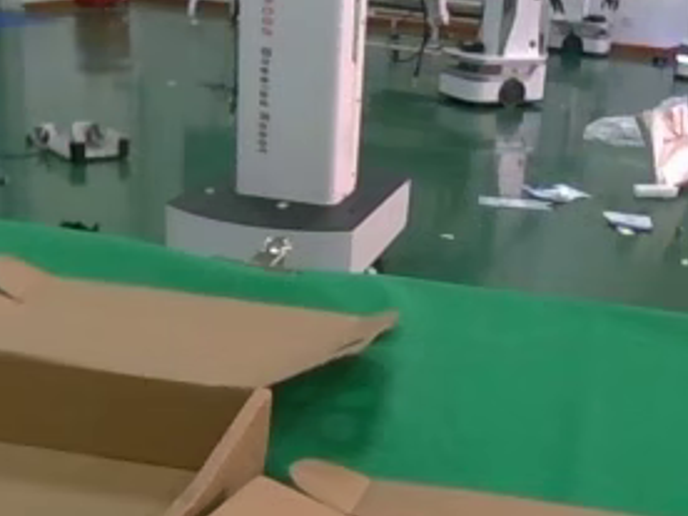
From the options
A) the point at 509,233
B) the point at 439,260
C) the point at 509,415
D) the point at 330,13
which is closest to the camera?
the point at 509,415

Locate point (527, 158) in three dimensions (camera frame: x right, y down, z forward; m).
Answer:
(0.850, -0.463, 4.475)

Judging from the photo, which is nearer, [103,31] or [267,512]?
[267,512]

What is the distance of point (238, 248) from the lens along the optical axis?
2.522 m

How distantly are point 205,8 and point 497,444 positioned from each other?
7072mm

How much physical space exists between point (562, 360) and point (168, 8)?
7118 mm

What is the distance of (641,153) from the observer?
15.439ft

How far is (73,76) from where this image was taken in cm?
572.7

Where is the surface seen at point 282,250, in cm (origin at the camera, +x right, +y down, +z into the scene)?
(-5.2, -0.7, 88.2)

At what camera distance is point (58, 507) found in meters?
0.487

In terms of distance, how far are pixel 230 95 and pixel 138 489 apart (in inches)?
198.56

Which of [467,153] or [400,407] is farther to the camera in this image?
[467,153]

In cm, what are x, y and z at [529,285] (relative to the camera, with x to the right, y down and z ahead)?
(57.4, 8.4, 297.9)

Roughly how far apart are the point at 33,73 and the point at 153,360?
5.530 metres

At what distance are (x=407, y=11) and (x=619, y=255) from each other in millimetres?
2881

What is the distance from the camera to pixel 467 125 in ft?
16.551

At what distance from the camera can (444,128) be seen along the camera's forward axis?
4951mm

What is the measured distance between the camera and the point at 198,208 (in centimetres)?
263.3

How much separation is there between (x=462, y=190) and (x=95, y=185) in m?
1.408

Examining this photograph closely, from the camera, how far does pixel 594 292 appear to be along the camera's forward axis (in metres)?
2.935

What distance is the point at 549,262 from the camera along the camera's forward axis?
317.7cm

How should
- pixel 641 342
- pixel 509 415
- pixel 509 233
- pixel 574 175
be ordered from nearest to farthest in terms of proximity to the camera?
pixel 509 415 < pixel 641 342 < pixel 509 233 < pixel 574 175
